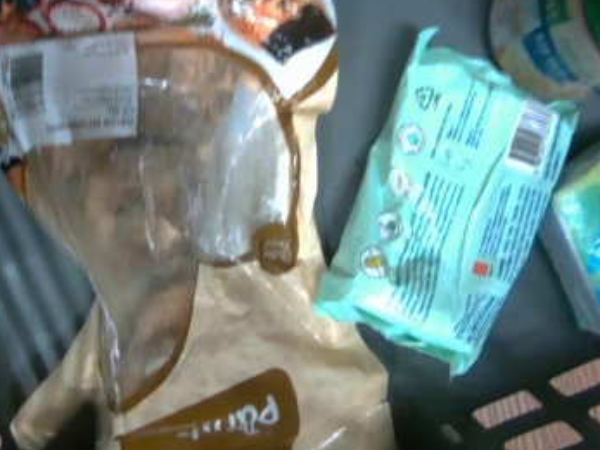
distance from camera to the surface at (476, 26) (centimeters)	25.0
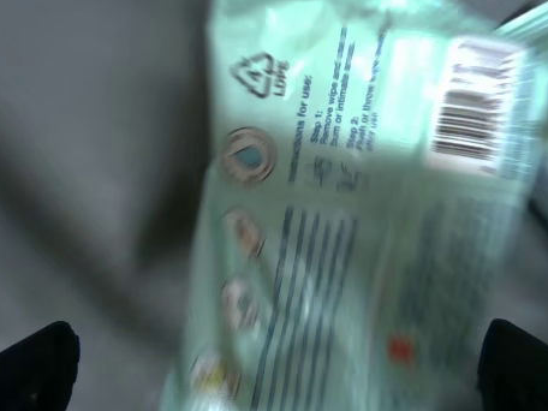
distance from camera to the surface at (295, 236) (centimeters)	8.4
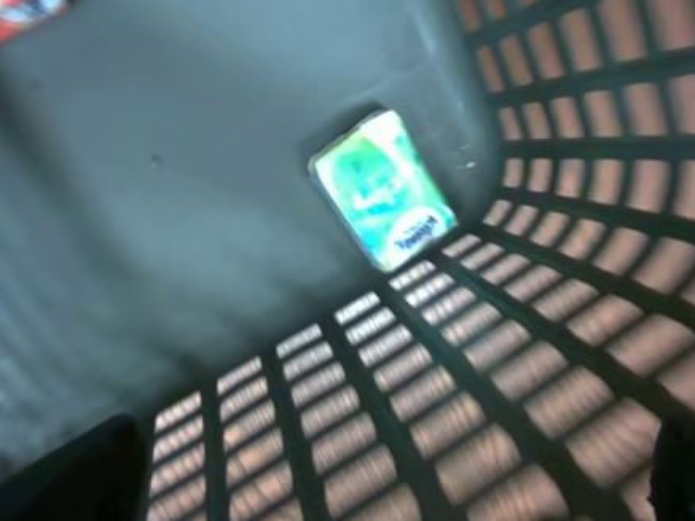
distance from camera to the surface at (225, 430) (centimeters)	24.2
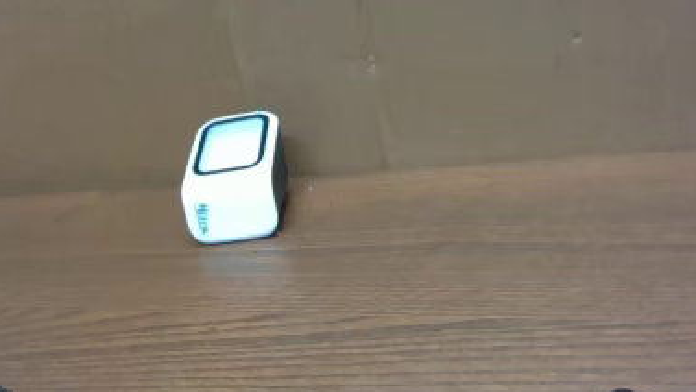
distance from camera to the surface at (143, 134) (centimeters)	73.9
